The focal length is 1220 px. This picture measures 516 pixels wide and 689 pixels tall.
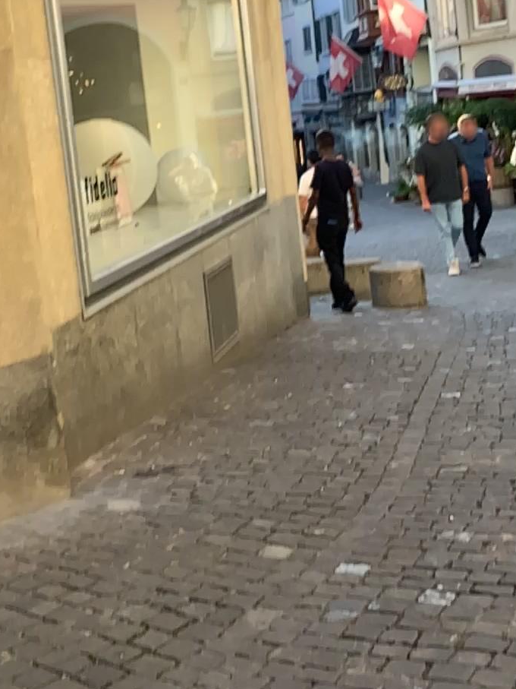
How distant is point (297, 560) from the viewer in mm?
4060

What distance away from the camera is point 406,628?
3.46 meters

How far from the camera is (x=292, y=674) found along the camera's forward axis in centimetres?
321

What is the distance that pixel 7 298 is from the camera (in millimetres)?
4602

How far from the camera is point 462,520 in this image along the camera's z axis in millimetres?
4382

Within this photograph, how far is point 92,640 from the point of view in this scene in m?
3.46

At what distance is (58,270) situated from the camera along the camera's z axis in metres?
4.81

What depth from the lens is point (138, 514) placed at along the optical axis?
458cm
